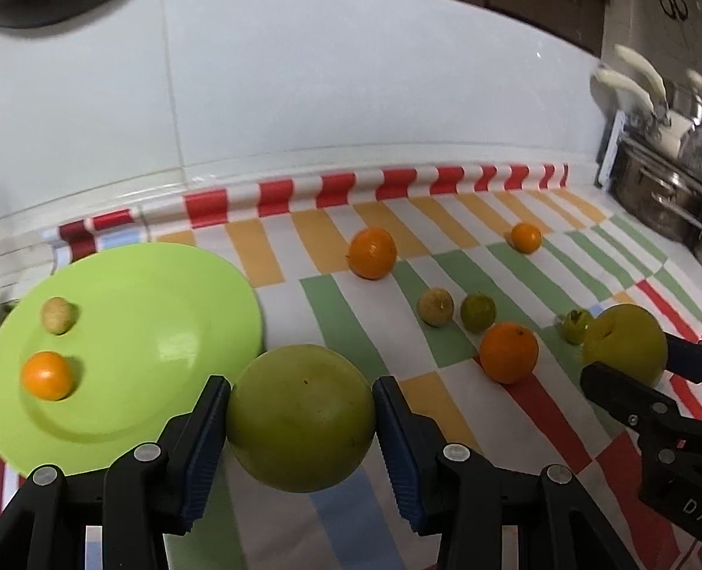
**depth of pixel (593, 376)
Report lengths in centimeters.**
13.7 centimeters

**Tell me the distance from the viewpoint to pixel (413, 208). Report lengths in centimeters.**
40.4 centimeters

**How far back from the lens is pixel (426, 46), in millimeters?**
334 millimeters

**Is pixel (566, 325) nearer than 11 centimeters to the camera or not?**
no

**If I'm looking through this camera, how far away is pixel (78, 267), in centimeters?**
25.1 centimeters

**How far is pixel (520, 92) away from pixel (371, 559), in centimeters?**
53.9 centimeters

